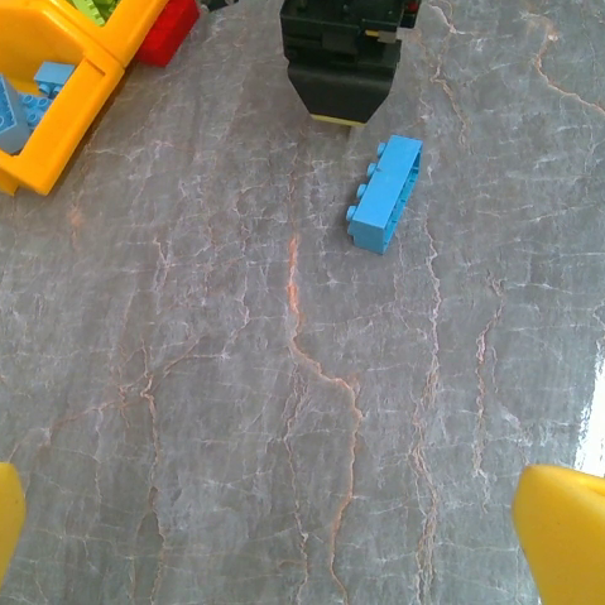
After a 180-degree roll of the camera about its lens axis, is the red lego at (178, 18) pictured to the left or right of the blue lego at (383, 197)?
Right.
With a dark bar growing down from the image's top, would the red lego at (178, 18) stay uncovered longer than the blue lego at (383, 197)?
No.
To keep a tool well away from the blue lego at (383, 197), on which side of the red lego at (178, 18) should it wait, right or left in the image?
Left.
